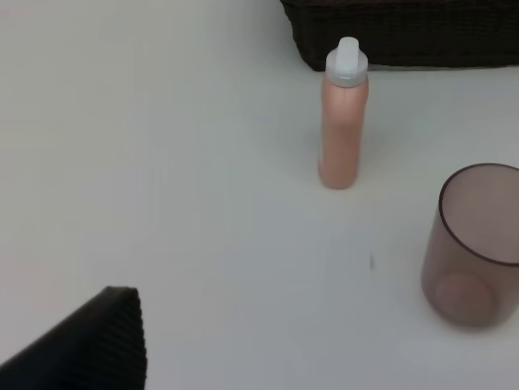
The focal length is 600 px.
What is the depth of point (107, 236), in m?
0.436
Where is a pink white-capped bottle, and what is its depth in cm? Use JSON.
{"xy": [343, 116], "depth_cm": 41.0}
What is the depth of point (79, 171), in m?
0.471
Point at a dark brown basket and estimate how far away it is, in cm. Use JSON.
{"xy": [435, 14], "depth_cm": 49.7}
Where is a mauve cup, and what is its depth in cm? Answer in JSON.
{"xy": [491, 244], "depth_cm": 40.1}
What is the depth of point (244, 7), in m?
0.613
